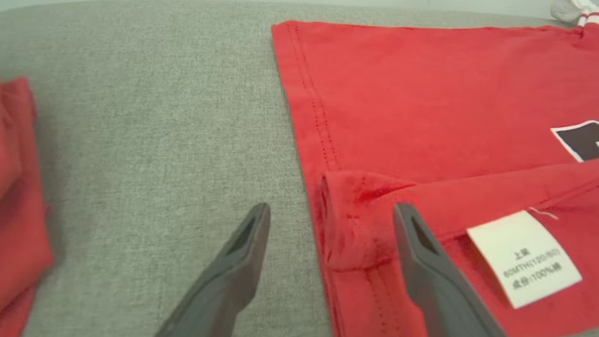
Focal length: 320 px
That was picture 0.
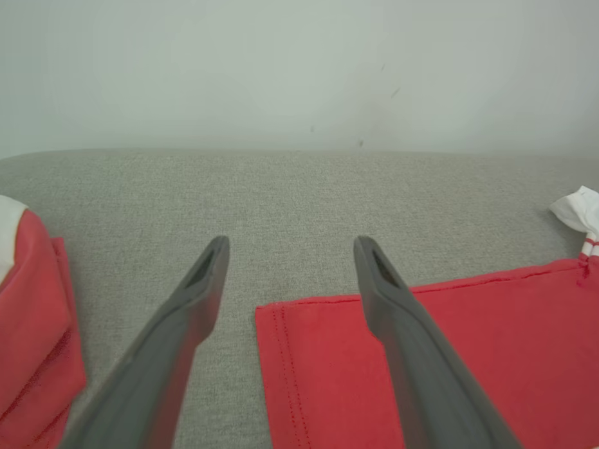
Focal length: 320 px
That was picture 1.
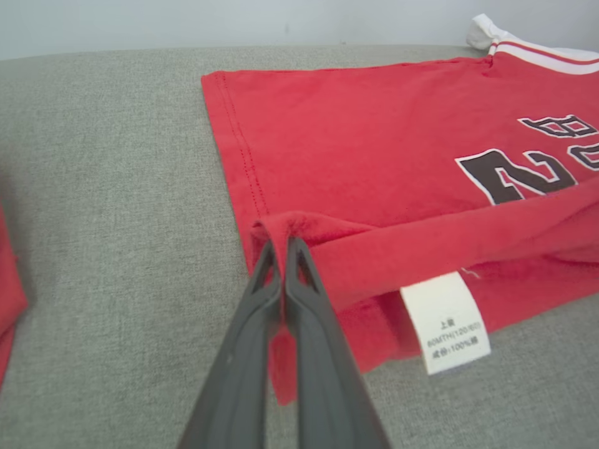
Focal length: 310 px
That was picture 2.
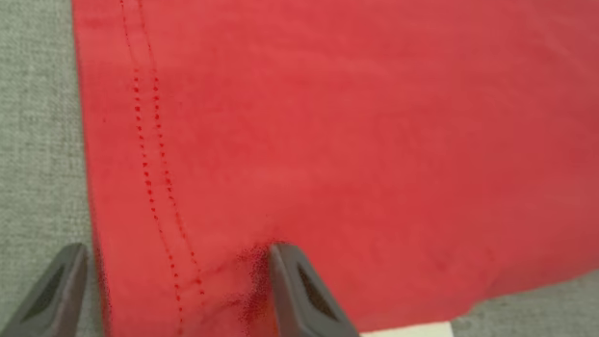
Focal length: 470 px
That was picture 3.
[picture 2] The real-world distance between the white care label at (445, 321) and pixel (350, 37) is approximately 452 mm.
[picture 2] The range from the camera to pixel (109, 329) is 125 mm.
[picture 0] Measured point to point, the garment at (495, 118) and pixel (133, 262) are 188 mm apart.
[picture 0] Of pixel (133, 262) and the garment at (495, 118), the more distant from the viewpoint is the garment at (495, 118).
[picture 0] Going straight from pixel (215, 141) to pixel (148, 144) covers 31 mm.
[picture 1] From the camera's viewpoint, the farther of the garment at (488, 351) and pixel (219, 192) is pixel (219, 192).
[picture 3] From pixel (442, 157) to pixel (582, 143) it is 56 mm.
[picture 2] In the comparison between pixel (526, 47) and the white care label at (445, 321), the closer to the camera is the white care label at (445, 321).
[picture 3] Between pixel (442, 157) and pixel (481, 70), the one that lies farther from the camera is pixel (481, 70).
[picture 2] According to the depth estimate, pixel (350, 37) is 441 mm from the camera.
